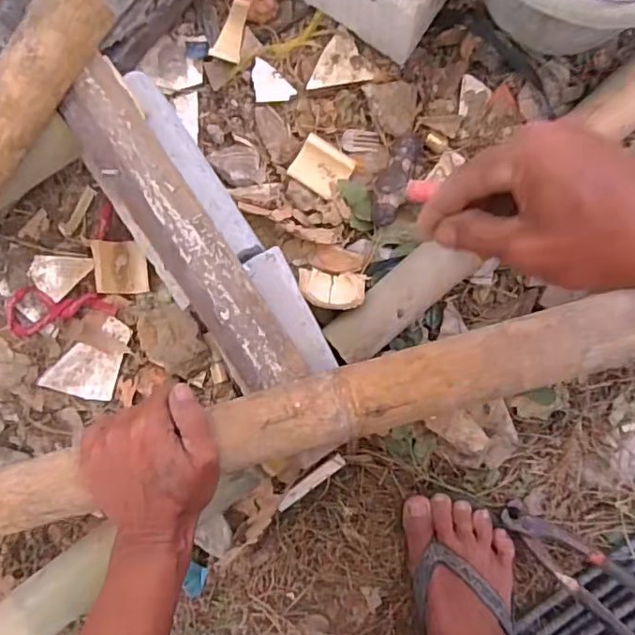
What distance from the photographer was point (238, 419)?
0.45m

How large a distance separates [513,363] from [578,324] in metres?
0.06

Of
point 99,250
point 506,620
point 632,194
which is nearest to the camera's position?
point 632,194

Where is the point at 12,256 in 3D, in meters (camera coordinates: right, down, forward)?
(-0.340, -0.065, 0.612)

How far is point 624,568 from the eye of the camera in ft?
1.79

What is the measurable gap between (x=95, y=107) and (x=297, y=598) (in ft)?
1.69

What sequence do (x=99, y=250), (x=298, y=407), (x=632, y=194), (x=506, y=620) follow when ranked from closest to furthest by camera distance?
(x=632, y=194) → (x=298, y=407) → (x=506, y=620) → (x=99, y=250)

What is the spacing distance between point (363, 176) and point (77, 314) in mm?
347

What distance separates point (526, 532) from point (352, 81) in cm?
49.9

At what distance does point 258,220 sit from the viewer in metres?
0.60

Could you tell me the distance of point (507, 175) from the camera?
291 mm

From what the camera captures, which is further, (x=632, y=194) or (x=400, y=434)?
(x=400, y=434)

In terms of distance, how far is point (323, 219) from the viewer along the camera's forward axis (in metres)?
0.59

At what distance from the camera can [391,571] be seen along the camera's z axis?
56.6 cm

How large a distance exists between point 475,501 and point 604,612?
154mm

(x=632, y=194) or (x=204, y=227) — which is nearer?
(x=632, y=194)

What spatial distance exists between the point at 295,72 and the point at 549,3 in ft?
0.84

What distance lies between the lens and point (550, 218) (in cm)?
27.7

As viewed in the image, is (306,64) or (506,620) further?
(306,64)

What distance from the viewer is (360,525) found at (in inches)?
22.48

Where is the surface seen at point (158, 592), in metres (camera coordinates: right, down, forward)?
(-0.116, 0.201, 0.380)

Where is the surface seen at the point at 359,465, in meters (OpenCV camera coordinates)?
(0.045, 0.165, 0.590)

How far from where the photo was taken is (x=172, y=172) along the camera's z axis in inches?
18.78
